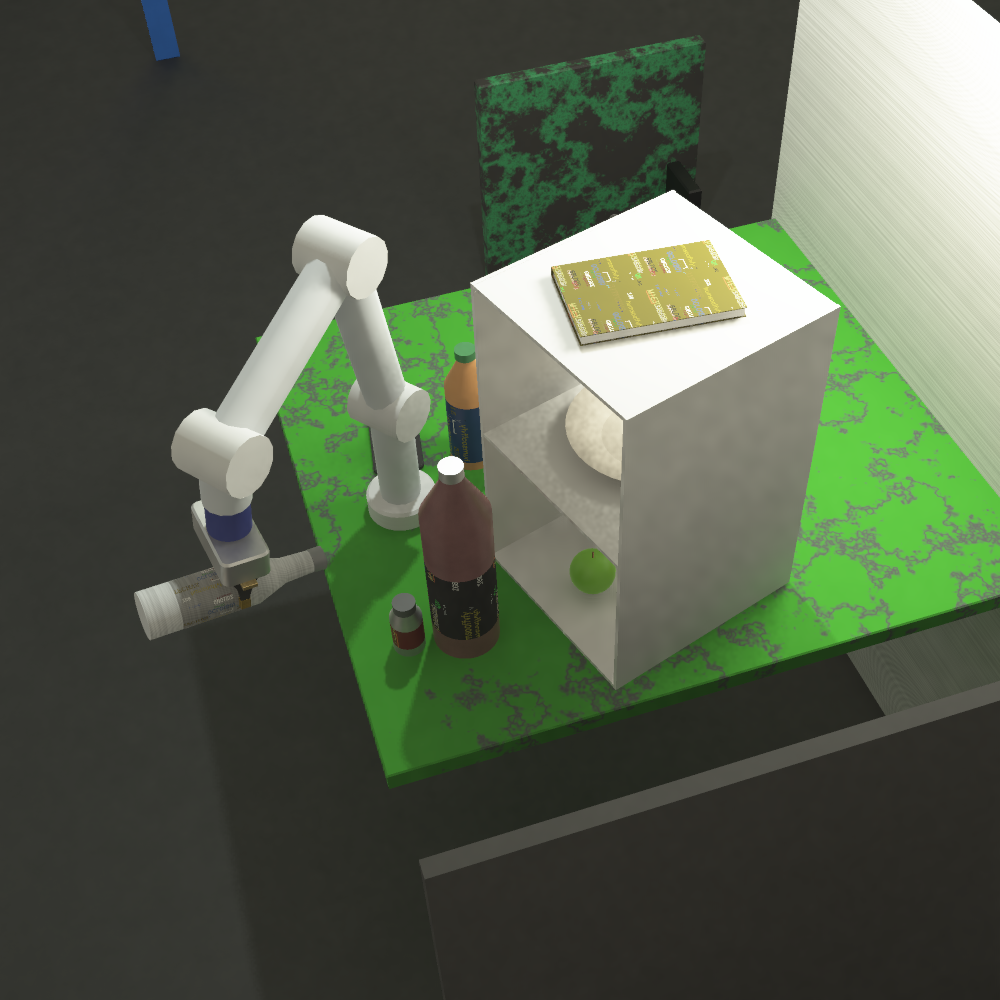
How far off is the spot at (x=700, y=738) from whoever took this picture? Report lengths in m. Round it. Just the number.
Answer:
2.4
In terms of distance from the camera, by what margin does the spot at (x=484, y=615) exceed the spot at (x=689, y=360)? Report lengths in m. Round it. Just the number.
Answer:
0.3
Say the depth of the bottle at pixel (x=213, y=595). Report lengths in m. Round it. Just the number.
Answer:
1.6
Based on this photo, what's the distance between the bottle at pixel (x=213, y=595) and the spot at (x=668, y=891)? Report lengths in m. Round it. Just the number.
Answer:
0.6
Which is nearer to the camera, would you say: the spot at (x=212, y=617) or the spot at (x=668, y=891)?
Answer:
spot at (x=668, y=891)
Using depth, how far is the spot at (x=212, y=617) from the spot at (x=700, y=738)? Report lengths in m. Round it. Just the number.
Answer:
1.1
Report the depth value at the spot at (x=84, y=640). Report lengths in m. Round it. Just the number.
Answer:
2.6
